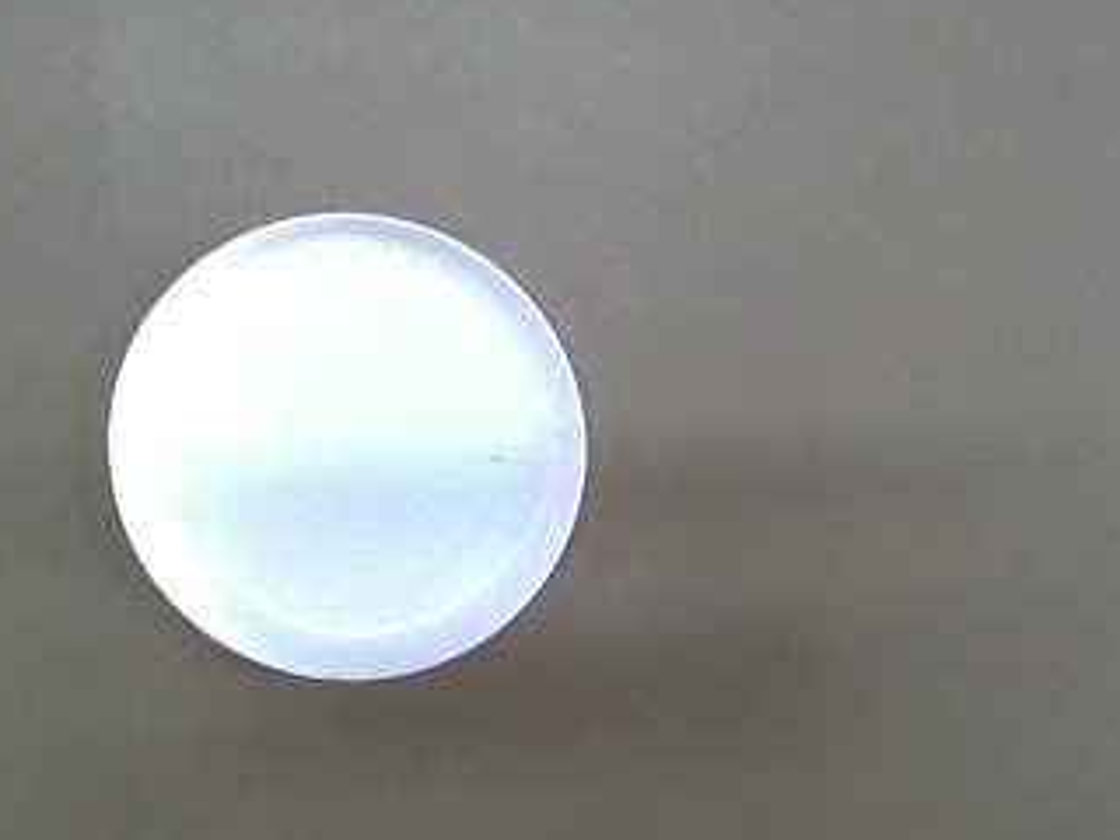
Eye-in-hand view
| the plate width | 18.6 cm |
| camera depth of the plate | 54.0 cm |
